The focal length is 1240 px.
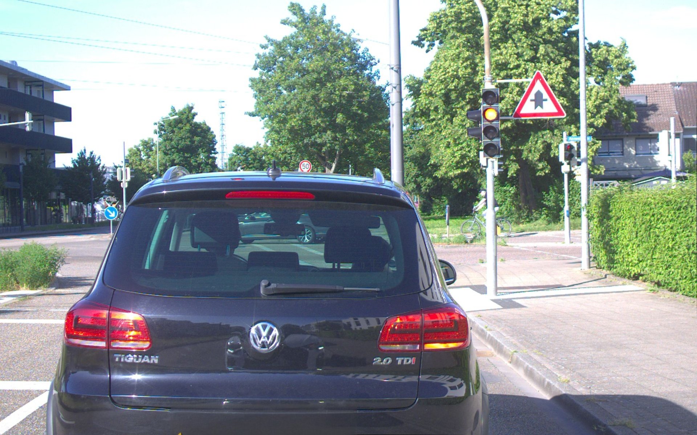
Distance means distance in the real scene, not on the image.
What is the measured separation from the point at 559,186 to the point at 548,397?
143 ft

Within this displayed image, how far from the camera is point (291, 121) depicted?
6786cm

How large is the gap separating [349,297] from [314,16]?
64156 mm

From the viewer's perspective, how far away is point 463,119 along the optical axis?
51.2 metres

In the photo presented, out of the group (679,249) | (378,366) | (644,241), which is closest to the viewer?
(378,366)

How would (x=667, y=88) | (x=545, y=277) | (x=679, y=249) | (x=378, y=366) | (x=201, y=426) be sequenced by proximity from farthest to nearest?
(x=667, y=88) > (x=545, y=277) > (x=679, y=249) > (x=378, y=366) > (x=201, y=426)

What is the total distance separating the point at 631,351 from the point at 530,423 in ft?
11.1

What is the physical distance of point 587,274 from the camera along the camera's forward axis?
22.8 metres

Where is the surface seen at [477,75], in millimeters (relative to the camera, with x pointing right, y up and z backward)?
(5130, 5347, -48758)

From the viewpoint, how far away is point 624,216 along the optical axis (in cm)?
2116

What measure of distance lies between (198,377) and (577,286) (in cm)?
1712

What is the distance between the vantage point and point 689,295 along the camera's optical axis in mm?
17752

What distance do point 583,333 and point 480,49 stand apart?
3872 cm

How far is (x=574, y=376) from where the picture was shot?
1029cm

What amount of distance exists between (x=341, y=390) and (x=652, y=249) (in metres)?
15.8

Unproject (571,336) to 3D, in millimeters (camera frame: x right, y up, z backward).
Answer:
(2416, -1311, -13318)

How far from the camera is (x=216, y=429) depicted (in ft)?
15.7

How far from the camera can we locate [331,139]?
219ft

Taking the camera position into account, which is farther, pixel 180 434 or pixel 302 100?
pixel 302 100

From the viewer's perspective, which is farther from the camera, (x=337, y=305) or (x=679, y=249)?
(x=679, y=249)

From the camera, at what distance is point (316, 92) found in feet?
217

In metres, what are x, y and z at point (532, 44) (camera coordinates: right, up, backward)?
(7.46, 6.71, -49.70)

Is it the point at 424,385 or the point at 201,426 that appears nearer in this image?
the point at 201,426
